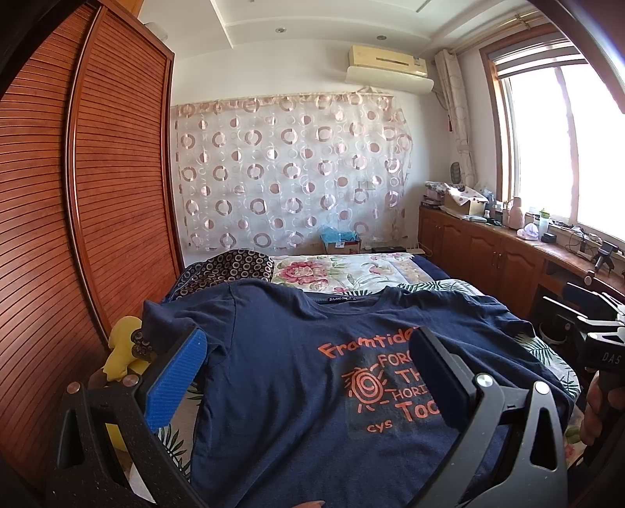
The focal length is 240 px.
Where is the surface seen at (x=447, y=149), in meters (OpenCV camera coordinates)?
(1.439, -1.161, 1.966)

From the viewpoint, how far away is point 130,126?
677 mm

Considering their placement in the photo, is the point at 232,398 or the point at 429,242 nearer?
the point at 232,398

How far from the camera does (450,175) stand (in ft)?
6.685

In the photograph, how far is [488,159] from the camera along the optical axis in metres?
1.497

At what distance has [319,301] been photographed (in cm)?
49.4

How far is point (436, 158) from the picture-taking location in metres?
1.997

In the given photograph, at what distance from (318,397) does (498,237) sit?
1.578 metres

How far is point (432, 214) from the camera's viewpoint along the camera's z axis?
6.404 ft

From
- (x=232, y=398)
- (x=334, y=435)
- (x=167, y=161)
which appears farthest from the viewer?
(x=167, y=161)

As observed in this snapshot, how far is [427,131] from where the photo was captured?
191.2 centimetres

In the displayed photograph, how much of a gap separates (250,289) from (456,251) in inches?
70.39

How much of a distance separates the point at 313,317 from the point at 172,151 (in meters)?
2.221

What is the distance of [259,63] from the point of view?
163.9cm

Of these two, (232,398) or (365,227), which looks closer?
(232,398)

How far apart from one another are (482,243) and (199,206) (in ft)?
7.640

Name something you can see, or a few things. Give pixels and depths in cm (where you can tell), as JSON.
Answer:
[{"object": "navy T-shirt", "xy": [281, 375], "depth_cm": 30.3}, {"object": "yellow soft toy", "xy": [121, 347], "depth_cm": 39.7}, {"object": "wooden wardrobe", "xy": [78, 215]}, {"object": "circle-patterned cloth", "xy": [226, 269], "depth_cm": 48.4}]

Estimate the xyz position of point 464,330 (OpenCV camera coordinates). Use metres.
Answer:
(0.286, 0.123, 0.360)
